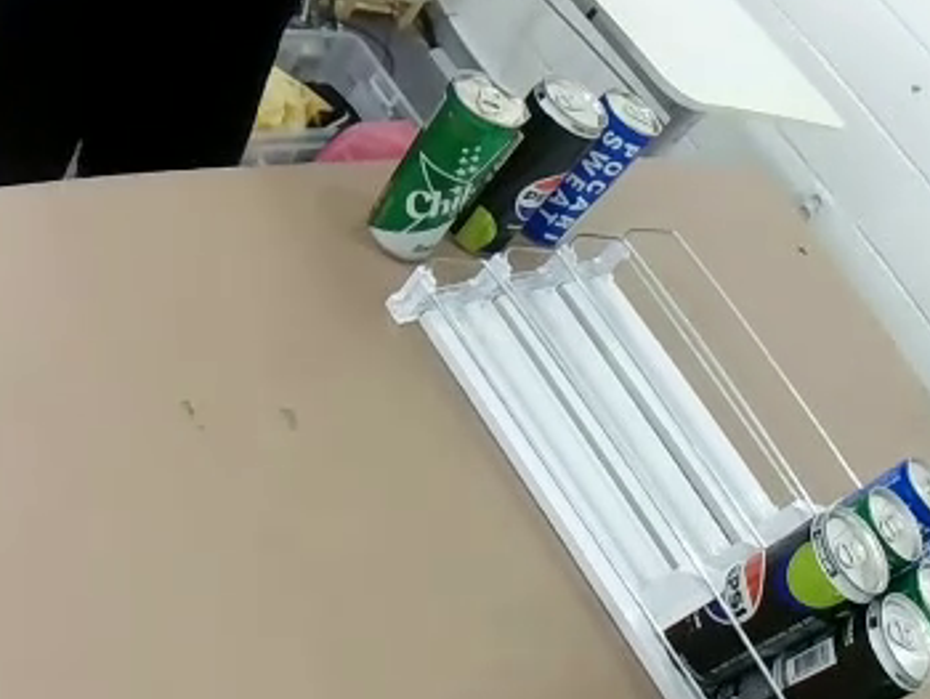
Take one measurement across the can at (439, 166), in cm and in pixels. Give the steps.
Real size ≈ 4.9 cm
Edges: (409, 147), (474, 188)
Apparent size = √((474 − 409)² + (188 − 147)²) = 77 px
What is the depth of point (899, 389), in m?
1.02
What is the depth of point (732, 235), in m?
0.96
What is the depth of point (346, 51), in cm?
209.5
